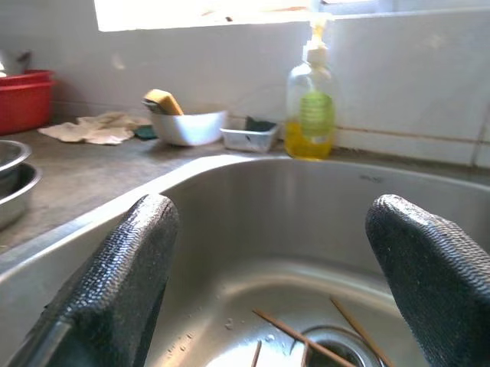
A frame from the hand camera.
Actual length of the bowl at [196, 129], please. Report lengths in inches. Around 4 inches
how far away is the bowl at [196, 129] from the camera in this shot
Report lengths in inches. Around 19 inches
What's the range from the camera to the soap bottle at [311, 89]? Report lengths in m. Around 0.41 meters
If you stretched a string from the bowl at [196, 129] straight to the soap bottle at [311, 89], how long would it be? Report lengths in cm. Around 18 centimeters
